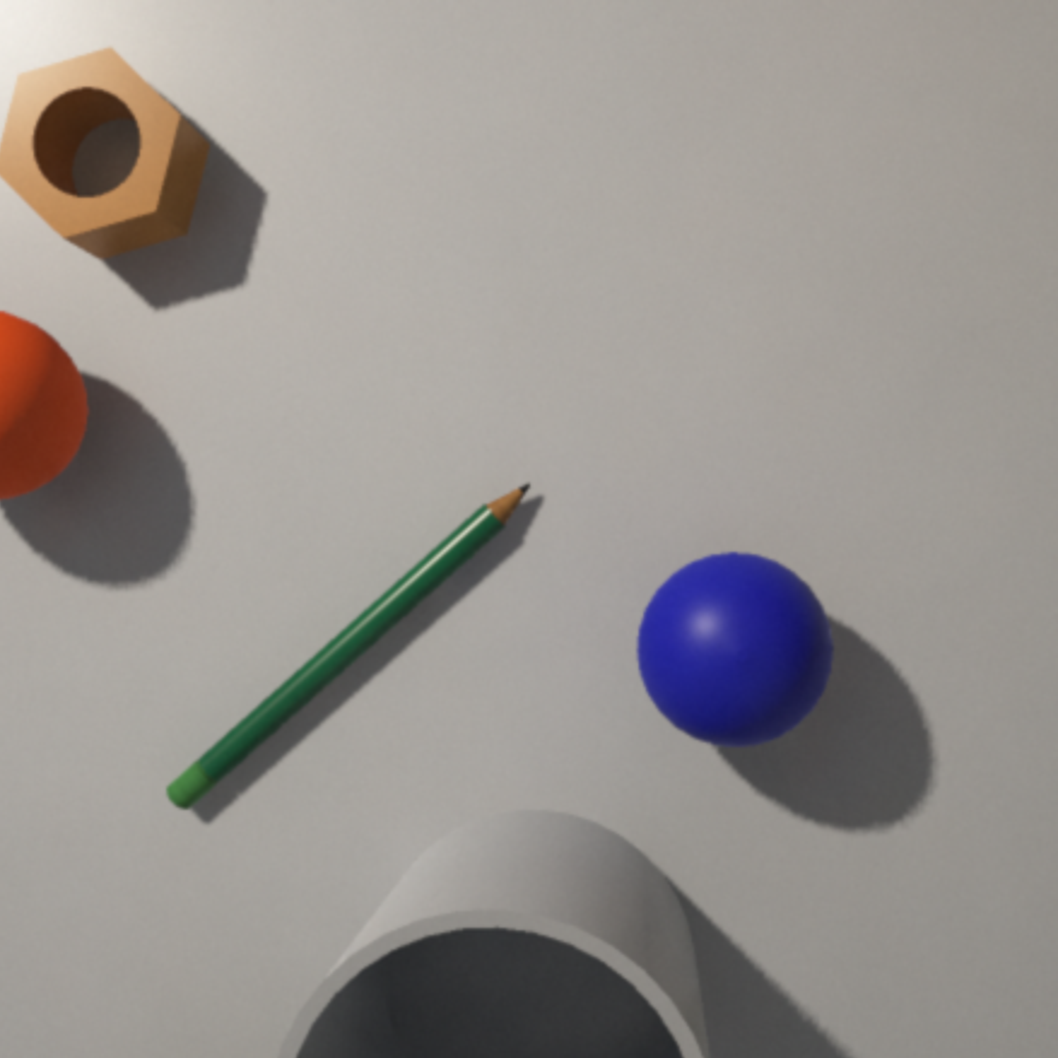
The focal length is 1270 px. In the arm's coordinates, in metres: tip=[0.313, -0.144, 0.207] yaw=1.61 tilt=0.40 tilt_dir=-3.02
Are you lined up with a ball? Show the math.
Ball: pixel (733, 649)
Going straight down, the gripper lands at: (582, 704)
Offset right in the image ≈ 0.033 m
Offset up in the image ≈ 0.016 m
Image right, in the arm's axes = (cos(yaw), sin(yaw)) = (cos(1.61), sin(1.61)) = (-0.039, 0.999)
Image up, in the arm's axes = (-sin(yaw), cos(yaw)) = (-0.999, -0.039)
Move = offset right × image right + offset up × image up = 0.033 × (-0.039, 0.999) + 0.016 × (-0.999, -0.039) = (-0.017, 0.032) m
Target = tip + move = (0.313, -0.144) + (-0.017, 0.032) = (0.296, -0.112) m
Length of the move = √((-0.017)² + 0.032²) = 0.036 m
Lined up (within 0.02 m)? 0.036 ≥ 0.02, so no
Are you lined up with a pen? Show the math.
Pen: pixel (343, 649)
Going straight down, the gripper lands at: (582, 704)
Offset right in the image ≈ -0.055 m
Offset up in the image ≈ 0.014 m
Image right, in the arm's axes = (cos(yaw), sin(yaw)) = (cos(1.61), sin(1.61)) = (-0.039, 0.999)
Image up, in the arm's axes = (-sin(yaw), cos(yaw)) = (-0.999, -0.039)
Move = offset right × image right + offset up × image up = -0.055 × (-0.039, 0.999) + 0.014 × (-0.999, -0.039) = (-0.012, -0.055) m
Target = tip + move = (0.313, -0.144) + (-0.012, -0.055) = (0.301, -0.199) m
Length of the move = √((-0.012)² + (-0.055)²) = 0.056 m
Lined up (within 0.02 m)? 0.056 ≥ 0.02, so no
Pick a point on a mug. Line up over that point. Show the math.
Mug: pixel (507, 1011)
Going straight down, the gripper lands at: (582, 704)
Offset right in the image ≈ -0.019 m
Offset up in the image ≈ -0.071 m
Image right, in the arm's axes = (cos(yaw), sin(yaw)) = (cos(1.61), sin(1.61)) = (-0.039, 0.999)
Image up, in the arm's axes = (-sin(yaw), cos(yaw)) = (-0.999, -0.039)
Move = offset right × image right + offset up × image up = -0.019 × (-0.039, 0.999) + (-0.071) × (-0.999, -0.039) = (0.072, -0.016) m
Target = tip + move = (0.313, -0.144) + (0.072, -0.016) = (0.385, -0.160) m
Length of the move = √(0.072² + (-0.016)²) = 0.074 m
Lined up already (within 0.02 m)? 0.074 ≥ 0.02, so no
